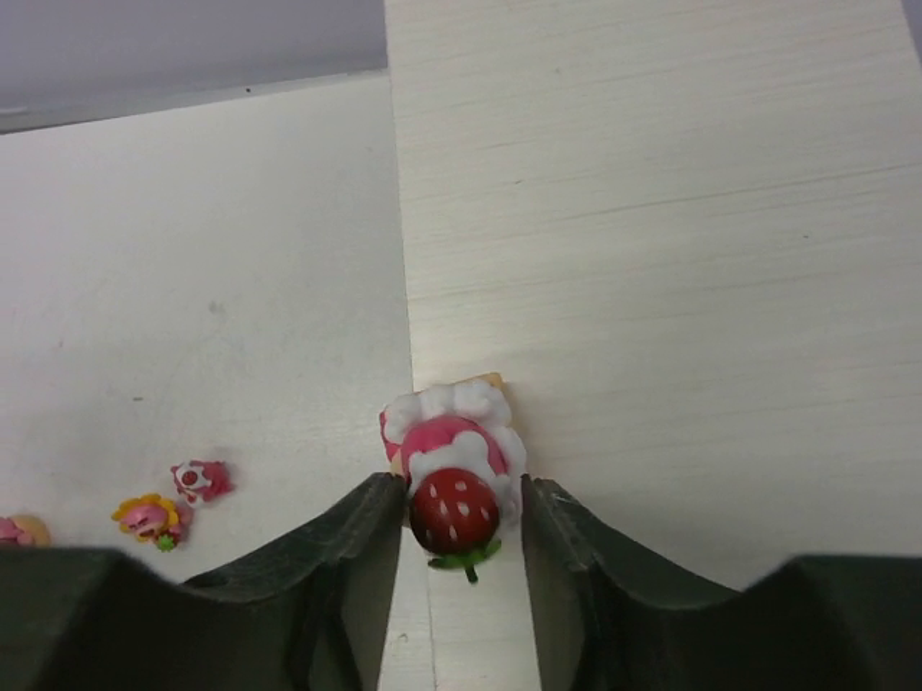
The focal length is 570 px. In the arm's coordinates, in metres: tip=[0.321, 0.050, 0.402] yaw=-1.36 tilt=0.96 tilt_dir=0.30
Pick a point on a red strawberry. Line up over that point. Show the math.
Red strawberry: pixel (453, 504)
Going straight down, the gripper lands at: (446, 415)
Offset right in the image ≈ 0.004 m
Offset up in the image ≈ -0.020 m
Image right, in the arm's axes = (cos(yaw), sin(yaw)) = (cos(-1.36), sin(-1.36)) = (0.209, -0.978)
Image up, in the arm's axes = (-sin(yaw), cos(yaw)) = (0.978, 0.209)
Move = offset right × image right + offset up × image up = 0.004 × (0.209, -0.978) + (-0.020) × (0.978, 0.209) = (-0.019, -0.008) m
Target = tip + move = (0.321, 0.050) + (-0.019, -0.008) = (0.302, 0.042) m
Length of the move = √((-0.019)² + (-0.008)²) = 0.021 m
Lined up before the move (within 0.02 m)? 0.021 ≥ 0.02, so no
